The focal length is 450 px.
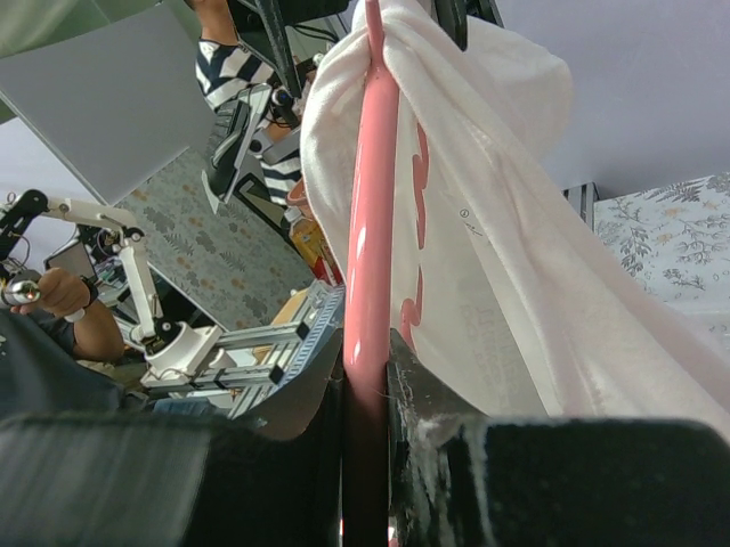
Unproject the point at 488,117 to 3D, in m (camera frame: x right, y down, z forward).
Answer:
(0.039, -0.053, 0.147)

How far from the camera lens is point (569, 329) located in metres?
0.160

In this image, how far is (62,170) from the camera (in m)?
1.848

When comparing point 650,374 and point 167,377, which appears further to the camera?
point 167,377

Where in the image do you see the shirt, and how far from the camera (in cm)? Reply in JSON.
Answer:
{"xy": [502, 228], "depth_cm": 15.4}

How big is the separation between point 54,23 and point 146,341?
2.138m

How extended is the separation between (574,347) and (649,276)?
489 millimetres

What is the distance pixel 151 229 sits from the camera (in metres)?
1.987

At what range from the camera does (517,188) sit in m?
0.154

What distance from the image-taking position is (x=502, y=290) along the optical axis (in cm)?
16.2

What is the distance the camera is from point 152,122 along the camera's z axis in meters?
2.083

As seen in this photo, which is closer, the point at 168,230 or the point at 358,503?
the point at 358,503

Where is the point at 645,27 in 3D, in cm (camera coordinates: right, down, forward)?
(37.8, -34.5, 60.5)

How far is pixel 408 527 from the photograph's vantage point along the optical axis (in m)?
0.068

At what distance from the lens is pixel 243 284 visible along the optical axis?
229.3 centimetres

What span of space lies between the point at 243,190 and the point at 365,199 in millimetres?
2093

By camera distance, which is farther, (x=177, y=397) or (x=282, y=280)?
(x=282, y=280)

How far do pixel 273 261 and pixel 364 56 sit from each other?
2406mm
